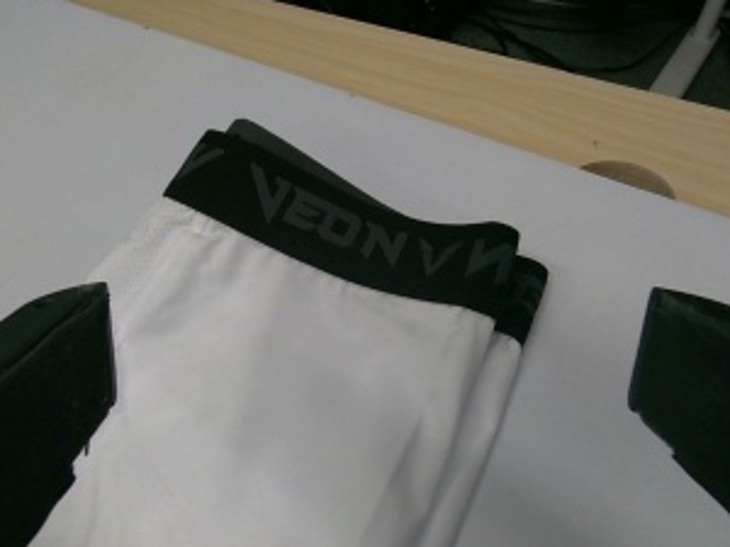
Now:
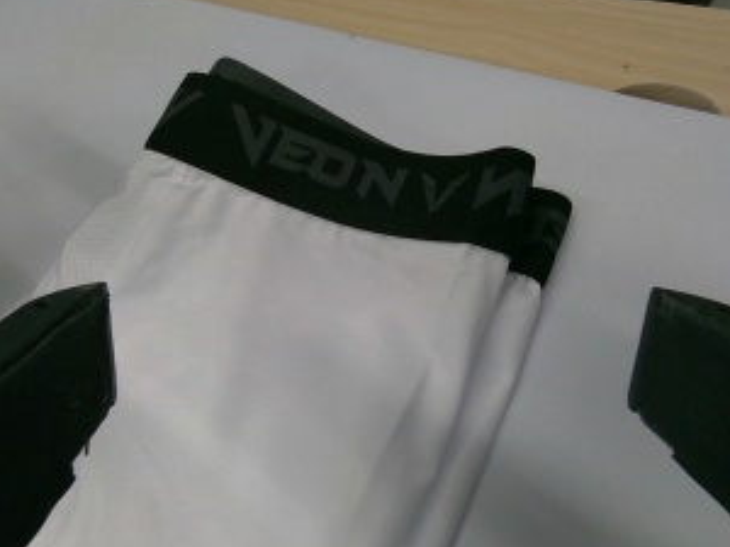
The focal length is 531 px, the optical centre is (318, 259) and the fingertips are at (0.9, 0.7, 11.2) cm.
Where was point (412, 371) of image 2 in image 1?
[409, 418]
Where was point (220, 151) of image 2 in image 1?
[238, 206]
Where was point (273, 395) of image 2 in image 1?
[283, 434]
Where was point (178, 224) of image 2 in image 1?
[196, 271]
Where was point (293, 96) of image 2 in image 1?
[308, 160]
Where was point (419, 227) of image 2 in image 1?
[417, 288]
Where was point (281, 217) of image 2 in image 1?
[293, 271]
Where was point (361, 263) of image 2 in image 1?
[364, 318]
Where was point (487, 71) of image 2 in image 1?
[476, 143]
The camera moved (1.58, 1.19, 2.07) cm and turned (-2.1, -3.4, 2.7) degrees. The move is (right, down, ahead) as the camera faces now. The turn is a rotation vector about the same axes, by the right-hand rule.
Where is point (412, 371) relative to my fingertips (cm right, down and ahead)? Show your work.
Match in image 1: (409, 418)
Lens distortion: small
With the camera's turn undone = (409, 418) rotated by (2.1, 3.4, -2.7) degrees = (448, 394)
Disparity in x = 448 - 412 = 36 px
Pixels from centre = 448 - 318 = 130 px
Depth = (focal length * move right - pixels from centre * move ahead) / disparity = (531 * 1.58 - 130 * 2.07) / 36 = (838.98 - 269.1) / 36 = 569.88 / 36 = 15.8 cm
Right of the camera = (x - centre x) * depth / focal length = (412 - 318) * 15.8 / 531 = 2.8 cm
Down from the camera = (y - centre y) * depth / focal length = (371 - 259) * 15.8 / 531 = 3.3 cm
From the fingertips = (right, down, depth) - fingertips = (2.8, 3.3, 15.8) - (0.9, 0.7, 11.2) = (1.9, 2.6, 4.6) cm
Would closing now pinch that exact spot? no
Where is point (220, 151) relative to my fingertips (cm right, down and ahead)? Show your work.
Match in image 1: (238, 206)
Lens distortion: small
With the camera's turn undone = (238, 206) rotated by (2.1, 3.4, -2.7) degrees = (267, 190)
Disparity in x = 267 - 220 = 47 px
Pixels from centre = 267 - 318 = -51 px
Depth = (focal length * move right - pixels from centre * move ahead) / disparity = (531 * 1.58 - (-51) * 2.07) / 47 = (838.98 - (-105.57)) / 47 = 944.55 / 47 = 20.1 cm
Right of the camera = (x - centre x) * depth / focal length = (220 - 318) * 20.1 / 531 = -3.7 cm
Down from the camera = (y - centre y) * depth / focal length = (151 - 259) * 20.1 / 531 = -4.1 cm
From the fingertips = (right, down, depth) - fingertips = (-3.7, -4.1, 20.1) - (0.9, 0.7, 11.2) = (-4.6, -4.8, 8.9) cm
Would closing now pinch that exact spot? no
